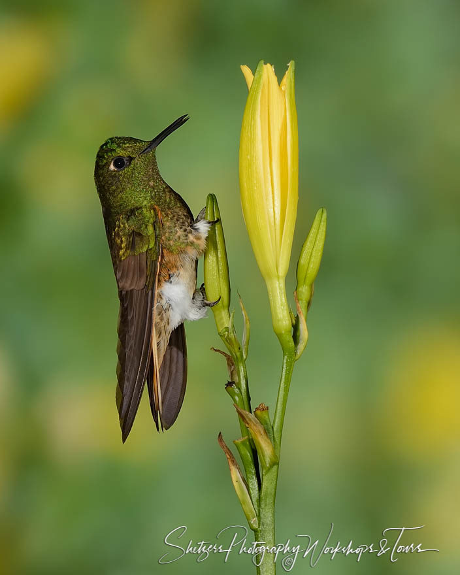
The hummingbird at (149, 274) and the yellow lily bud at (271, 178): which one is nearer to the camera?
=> The yellow lily bud
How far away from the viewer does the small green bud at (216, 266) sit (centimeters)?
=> Approx. 30.2 centimetres
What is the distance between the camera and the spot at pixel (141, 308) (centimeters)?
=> Approx. 31.6 centimetres
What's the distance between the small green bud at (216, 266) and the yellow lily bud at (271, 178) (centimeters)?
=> Approx. 3.5 centimetres
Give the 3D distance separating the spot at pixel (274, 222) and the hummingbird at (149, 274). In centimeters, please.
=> Approx. 6.1 centimetres
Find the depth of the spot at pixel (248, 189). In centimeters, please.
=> Approx. 28.5 centimetres
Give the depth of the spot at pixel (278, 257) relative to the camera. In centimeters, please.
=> Approx. 29.4 centimetres
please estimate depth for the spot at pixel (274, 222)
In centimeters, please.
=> Approx. 28.6 centimetres
